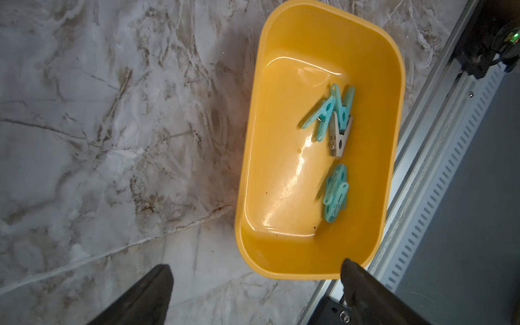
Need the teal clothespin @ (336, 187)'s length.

7.4 centimetres

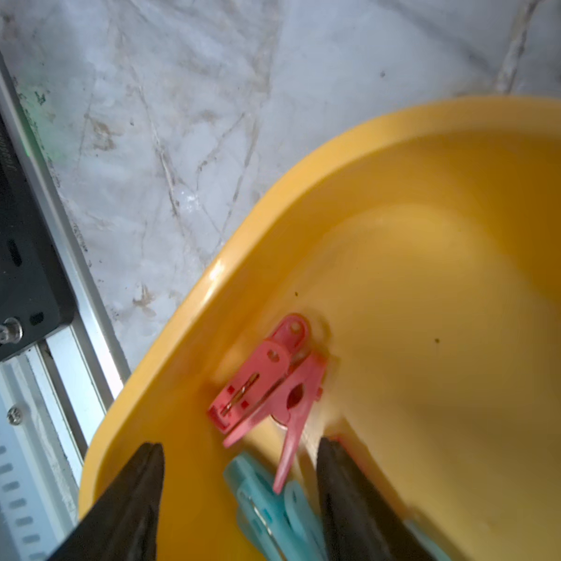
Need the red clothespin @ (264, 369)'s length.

5.7 centimetres

